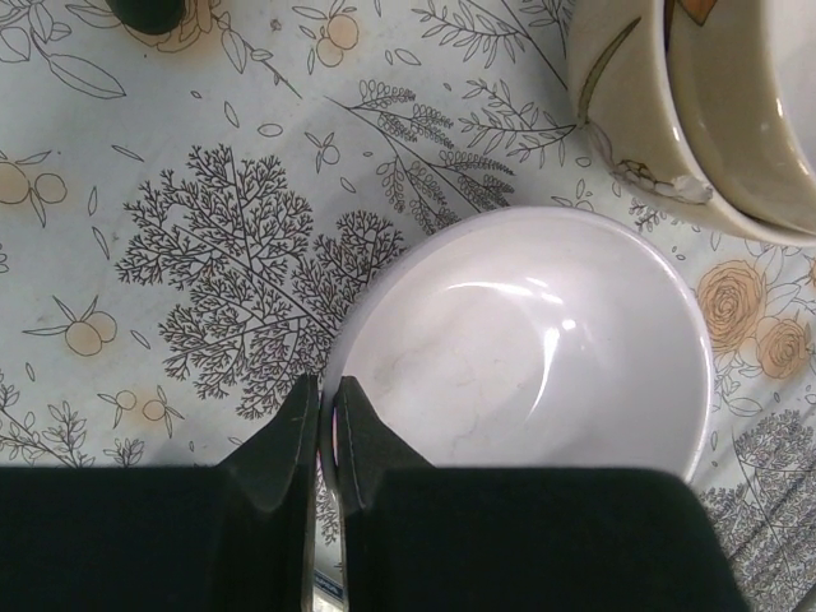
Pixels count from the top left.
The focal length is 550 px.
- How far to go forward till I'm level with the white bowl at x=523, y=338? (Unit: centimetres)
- about 2.3 centimetres
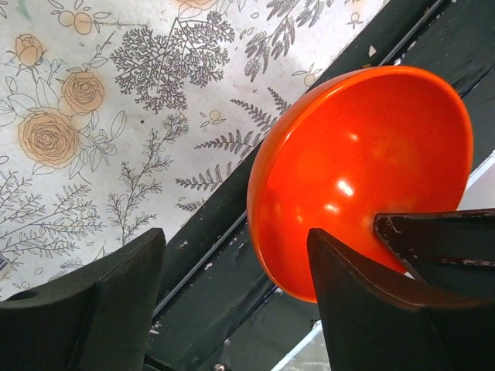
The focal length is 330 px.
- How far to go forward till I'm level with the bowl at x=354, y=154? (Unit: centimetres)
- about 4.9 centimetres
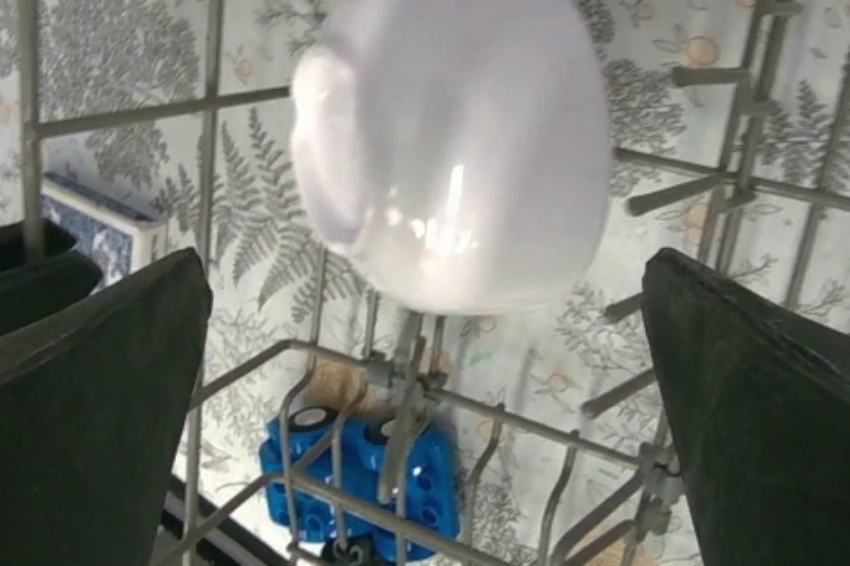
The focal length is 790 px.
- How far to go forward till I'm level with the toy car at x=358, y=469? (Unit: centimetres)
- about 4.0 centimetres
